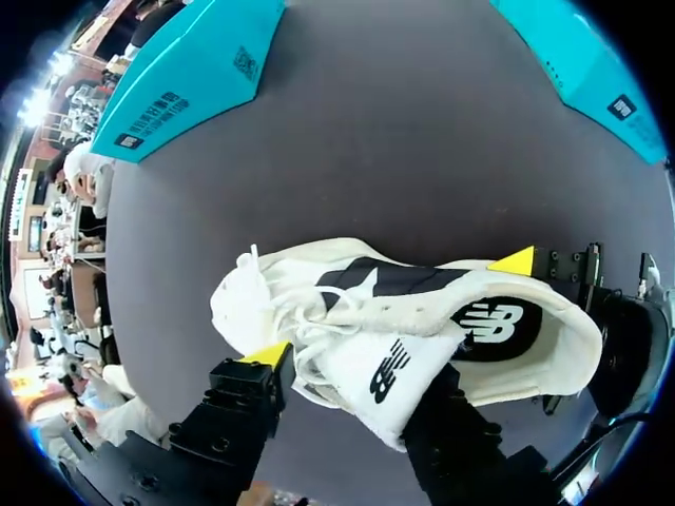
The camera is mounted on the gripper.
Operator: Report the depth value at pixel 505,132. Give it in inches. Answer in JSON.
Robot: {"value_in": 5.8}
Operator: Please estimate how far pixel 436,166 lies from pixel 259,155. Give it in inches. Answer in JSON.
Robot: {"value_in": 7.1}
Operator: Is pixel 157,260 less than 5.7 in away from where the picture was taken? Answer in JSON.
Robot: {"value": false}
Operator: Pixel 492,127 is how far from pixel 417,189? Give it in inches. Answer in JSON.
Robot: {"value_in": 4.4}
